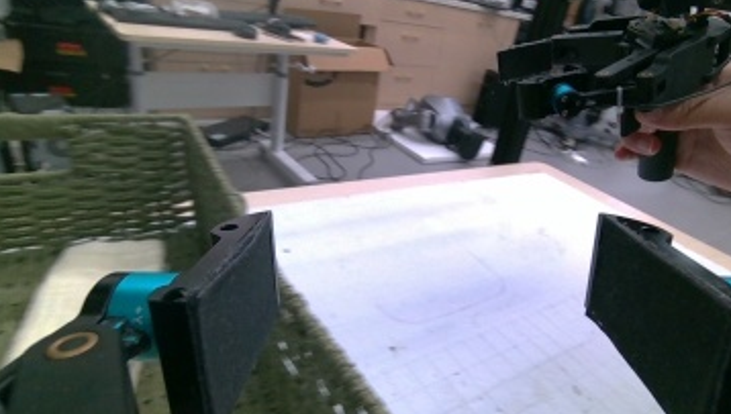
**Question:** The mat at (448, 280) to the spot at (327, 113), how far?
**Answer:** Approx. 230 cm.

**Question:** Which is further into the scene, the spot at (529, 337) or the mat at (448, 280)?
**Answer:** The mat at (448, 280).

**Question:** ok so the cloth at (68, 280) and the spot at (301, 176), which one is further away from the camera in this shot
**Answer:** The spot at (301, 176).

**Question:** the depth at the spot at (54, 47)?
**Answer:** Approx. 237 cm.

